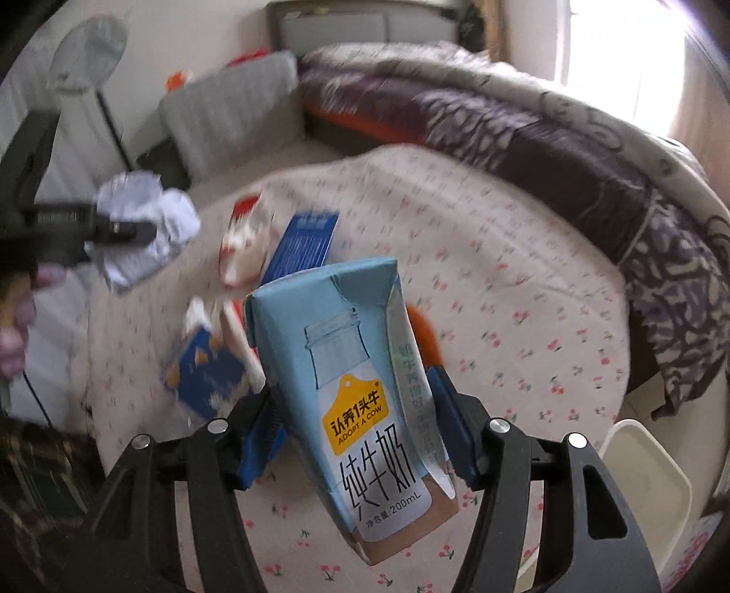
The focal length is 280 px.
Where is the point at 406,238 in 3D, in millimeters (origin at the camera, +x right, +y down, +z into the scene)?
(57, -77, 333)

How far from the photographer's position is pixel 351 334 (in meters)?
0.090

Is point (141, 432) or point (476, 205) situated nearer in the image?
point (141, 432)

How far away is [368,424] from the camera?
3.42 inches

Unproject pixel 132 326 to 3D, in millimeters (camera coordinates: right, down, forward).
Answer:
(-322, 34, 302)

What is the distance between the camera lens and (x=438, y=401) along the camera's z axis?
9.9 centimetres

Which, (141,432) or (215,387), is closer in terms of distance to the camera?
(215,387)

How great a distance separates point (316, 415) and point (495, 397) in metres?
0.186

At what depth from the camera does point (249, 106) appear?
3.293 feet

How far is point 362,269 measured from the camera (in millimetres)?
93

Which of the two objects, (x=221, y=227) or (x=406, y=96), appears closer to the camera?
(x=221, y=227)

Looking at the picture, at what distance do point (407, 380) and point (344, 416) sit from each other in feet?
0.088

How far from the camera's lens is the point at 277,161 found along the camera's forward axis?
3.903 feet

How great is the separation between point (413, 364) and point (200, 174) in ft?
4.719

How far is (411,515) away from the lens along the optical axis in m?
0.085

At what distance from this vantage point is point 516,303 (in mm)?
257

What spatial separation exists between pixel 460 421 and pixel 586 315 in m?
0.266
